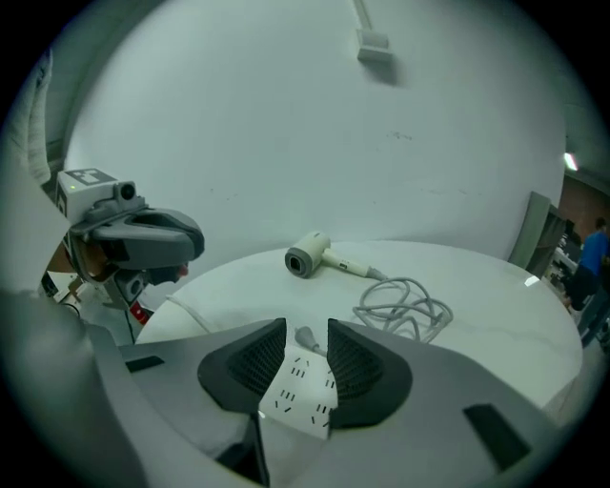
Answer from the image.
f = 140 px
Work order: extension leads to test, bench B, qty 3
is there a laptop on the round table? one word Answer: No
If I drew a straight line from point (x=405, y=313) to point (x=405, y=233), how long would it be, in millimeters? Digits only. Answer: 309
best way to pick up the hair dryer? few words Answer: Grip the handle, keep the cord clear
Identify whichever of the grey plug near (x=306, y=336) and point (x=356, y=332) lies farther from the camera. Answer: grey plug near (x=306, y=336)
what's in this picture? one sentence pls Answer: A gripper's two black-padded jaws are in front of a white power strip, with more items on a round white table and another gripper-like device off to the left.
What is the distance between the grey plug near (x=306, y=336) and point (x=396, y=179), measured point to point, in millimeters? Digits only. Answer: 449
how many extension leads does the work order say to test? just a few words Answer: 3 extension leads
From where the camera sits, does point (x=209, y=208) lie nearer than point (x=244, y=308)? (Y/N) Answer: N
